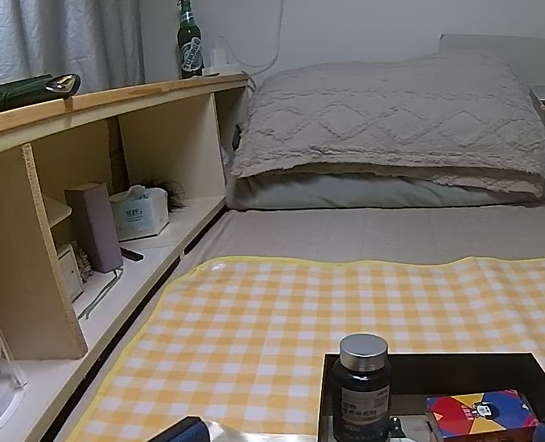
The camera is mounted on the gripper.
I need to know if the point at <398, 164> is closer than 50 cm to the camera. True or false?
false
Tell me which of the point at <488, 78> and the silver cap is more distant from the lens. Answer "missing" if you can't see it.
point at <488, 78>
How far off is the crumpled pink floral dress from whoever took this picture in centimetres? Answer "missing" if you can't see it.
missing
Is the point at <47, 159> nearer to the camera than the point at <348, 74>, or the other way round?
point at <47, 159>
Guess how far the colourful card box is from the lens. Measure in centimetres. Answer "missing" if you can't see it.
37.7
